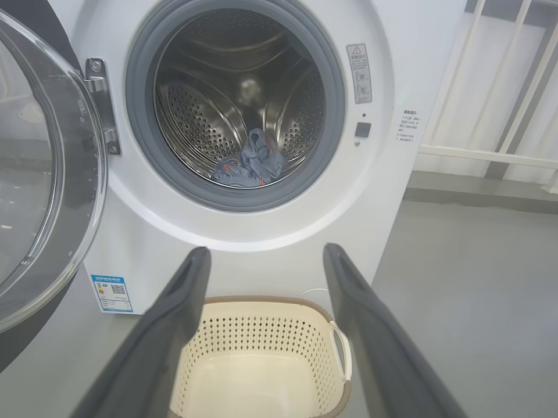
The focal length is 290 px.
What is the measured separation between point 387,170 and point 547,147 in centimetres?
151.9

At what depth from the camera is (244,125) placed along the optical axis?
741 millimetres

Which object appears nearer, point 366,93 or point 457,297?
point 366,93

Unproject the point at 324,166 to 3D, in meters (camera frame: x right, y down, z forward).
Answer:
(0.076, -0.068, 0.469)

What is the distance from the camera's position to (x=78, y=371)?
0.505 m

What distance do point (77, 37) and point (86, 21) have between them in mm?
24

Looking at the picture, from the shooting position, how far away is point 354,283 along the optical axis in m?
0.080

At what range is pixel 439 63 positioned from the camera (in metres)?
0.376

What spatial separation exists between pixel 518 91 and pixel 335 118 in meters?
1.359

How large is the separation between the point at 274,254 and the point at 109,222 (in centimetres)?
29.2

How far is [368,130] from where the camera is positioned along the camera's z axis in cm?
43.7

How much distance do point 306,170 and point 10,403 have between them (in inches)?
24.75

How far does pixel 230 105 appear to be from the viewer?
0.728 m

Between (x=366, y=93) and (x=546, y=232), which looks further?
(x=546, y=232)

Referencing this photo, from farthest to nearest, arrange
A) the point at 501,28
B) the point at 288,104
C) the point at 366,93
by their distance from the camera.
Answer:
the point at 501,28, the point at 288,104, the point at 366,93

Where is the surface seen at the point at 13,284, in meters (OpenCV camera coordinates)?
(-0.252, 0.072, 0.256)

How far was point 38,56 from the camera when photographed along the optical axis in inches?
8.87

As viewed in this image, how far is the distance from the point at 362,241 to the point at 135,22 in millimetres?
483

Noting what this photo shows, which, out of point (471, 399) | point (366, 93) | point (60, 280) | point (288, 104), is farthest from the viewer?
point (288, 104)

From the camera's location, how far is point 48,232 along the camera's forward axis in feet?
0.990

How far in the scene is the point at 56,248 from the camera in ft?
0.953

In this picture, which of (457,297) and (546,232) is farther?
(546,232)

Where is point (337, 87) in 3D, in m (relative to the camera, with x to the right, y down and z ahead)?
(0.085, -0.174, 0.402)
